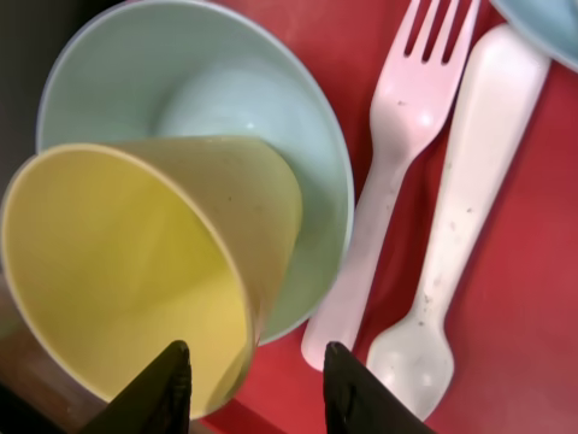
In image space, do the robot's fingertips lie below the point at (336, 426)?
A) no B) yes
A)

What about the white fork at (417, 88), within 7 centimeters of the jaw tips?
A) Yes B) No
B)

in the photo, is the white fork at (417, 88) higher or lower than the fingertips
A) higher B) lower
A)

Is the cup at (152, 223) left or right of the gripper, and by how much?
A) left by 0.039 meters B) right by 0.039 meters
A)

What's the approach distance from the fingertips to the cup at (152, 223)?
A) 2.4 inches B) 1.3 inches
A)

